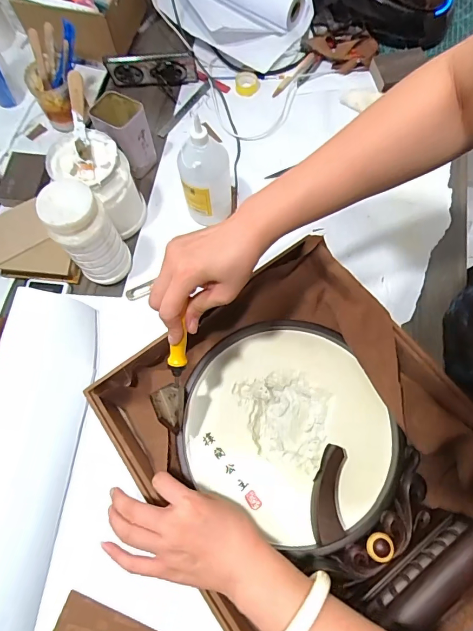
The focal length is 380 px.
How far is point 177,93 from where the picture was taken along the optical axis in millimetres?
879

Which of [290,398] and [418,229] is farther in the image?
[418,229]

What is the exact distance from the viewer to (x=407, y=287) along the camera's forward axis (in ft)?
2.027

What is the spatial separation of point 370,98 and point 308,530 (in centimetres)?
82.7

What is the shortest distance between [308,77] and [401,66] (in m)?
0.201

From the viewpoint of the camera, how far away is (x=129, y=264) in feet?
2.139

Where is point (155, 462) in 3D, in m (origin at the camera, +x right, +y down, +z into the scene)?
(-0.100, 0.181, 0.473)

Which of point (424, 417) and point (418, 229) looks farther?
point (418, 229)

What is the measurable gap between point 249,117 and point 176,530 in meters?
0.850

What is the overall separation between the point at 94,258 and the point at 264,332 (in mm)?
275

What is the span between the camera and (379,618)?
39.3 centimetres

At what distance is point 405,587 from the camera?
0.405 metres

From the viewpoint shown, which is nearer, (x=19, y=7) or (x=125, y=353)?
(x=125, y=353)

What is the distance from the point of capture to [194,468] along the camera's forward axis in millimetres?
484

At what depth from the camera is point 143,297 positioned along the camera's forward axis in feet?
2.154

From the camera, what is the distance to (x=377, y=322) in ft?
1.583

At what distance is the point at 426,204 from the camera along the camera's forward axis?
682 millimetres

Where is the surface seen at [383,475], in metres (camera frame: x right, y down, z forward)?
(0.179, 0.195, 0.468)

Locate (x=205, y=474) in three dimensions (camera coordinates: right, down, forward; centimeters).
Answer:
(-3.8, 19.9, 48.1)

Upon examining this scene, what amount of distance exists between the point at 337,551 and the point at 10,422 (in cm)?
49.9

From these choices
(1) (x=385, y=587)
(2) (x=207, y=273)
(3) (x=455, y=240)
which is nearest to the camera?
(2) (x=207, y=273)

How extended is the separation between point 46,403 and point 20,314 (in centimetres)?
14.7

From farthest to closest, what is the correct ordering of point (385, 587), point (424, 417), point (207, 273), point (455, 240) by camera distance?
point (455, 240) → point (424, 417) → point (385, 587) → point (207, 273)
